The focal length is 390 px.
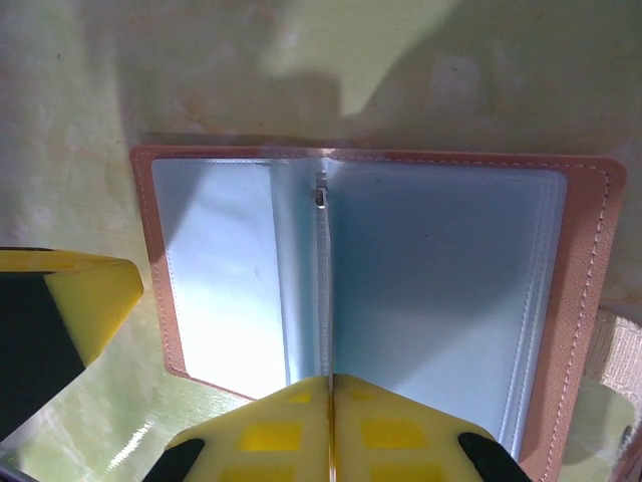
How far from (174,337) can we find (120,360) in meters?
0.05

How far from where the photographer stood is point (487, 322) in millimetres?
118

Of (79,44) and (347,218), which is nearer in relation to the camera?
(347,218)

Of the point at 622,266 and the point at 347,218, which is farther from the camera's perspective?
the point at 347,218

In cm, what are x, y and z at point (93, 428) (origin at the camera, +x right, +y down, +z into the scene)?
(-14.4, 11.7, 24.2)

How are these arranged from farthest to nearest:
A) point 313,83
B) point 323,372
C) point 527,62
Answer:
point 323,372 → point 313,83 → point 527,62

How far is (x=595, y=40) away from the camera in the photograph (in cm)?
9.0

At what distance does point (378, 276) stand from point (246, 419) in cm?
7.0

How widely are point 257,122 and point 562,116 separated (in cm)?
9.0

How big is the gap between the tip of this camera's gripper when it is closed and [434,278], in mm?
50

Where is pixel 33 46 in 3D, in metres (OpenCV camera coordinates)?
(-0.125, -0.084, 0.166)

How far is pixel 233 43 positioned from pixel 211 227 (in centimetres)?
6.6

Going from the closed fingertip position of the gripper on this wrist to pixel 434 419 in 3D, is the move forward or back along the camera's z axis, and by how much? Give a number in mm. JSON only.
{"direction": "back", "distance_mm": 24}

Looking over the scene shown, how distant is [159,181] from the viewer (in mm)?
157

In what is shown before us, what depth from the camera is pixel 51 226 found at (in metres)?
0.20

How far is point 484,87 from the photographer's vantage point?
0.10 metres

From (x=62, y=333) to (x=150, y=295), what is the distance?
0.05m

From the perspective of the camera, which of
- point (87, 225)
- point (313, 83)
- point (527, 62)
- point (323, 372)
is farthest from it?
point (87, 225)

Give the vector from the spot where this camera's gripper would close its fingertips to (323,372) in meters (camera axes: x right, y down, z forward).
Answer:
(-0.002, 0.014, 0.058)

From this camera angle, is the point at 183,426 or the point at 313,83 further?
the point at 183,426

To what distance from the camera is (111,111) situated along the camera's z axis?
0.16 metres

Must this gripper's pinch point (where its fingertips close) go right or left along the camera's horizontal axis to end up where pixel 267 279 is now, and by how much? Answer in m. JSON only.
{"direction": "left", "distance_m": 0.023}

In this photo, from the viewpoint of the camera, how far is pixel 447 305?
0.399 ft

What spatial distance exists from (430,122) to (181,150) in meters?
0.09

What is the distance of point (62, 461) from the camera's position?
10.76 inches

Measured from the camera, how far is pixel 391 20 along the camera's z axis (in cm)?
10.6

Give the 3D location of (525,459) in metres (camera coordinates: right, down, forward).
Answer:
(0.066, 0.071, 0.126)
